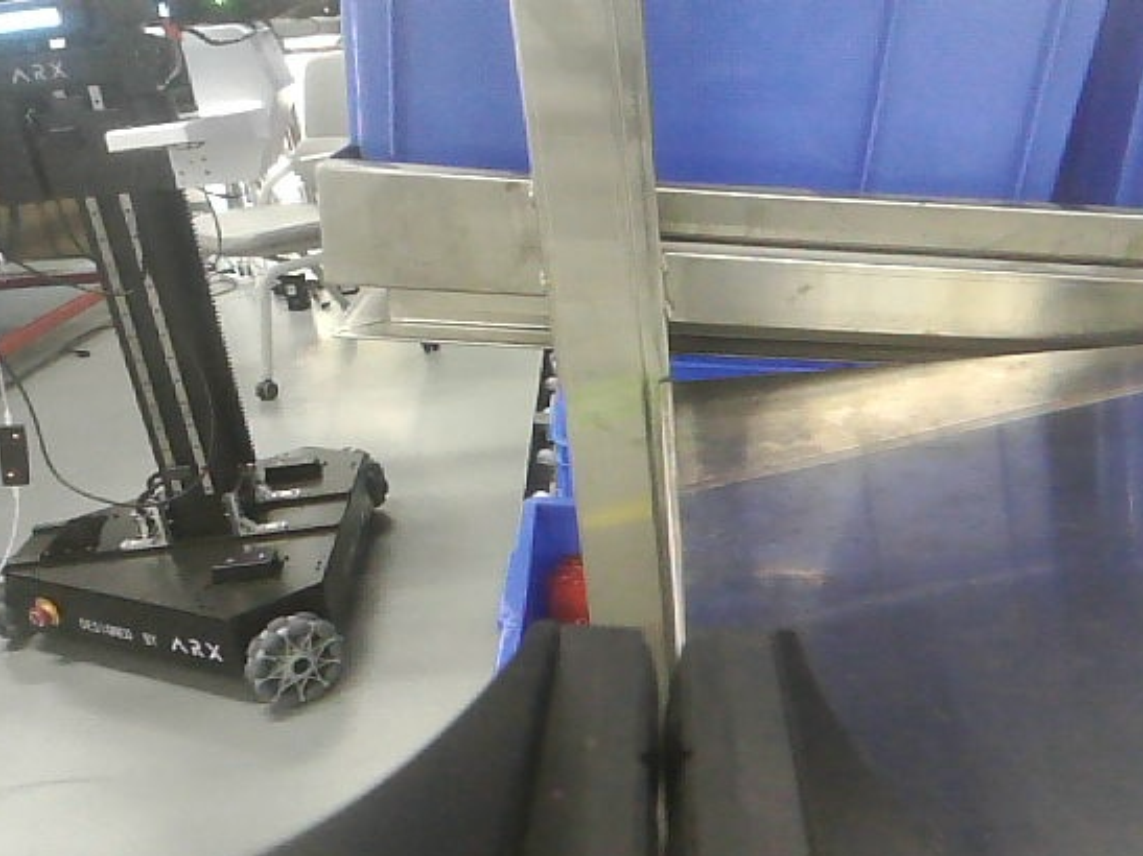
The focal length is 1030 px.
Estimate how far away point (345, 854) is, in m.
0.07
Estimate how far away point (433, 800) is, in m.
0.08
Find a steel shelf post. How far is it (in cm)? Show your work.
Position in the image: (609, 316)
Edges: (554, 344), (667, 334)
Size in pixels = √((667 − 554)² + (344 − 334)²) = 113 px
Physical size ≈ 6.4 cm
Depth = focal length × physical size / size in pixels = 1030 × 6.4 / 113 = 58.3 cm
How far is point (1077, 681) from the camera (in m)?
0.33
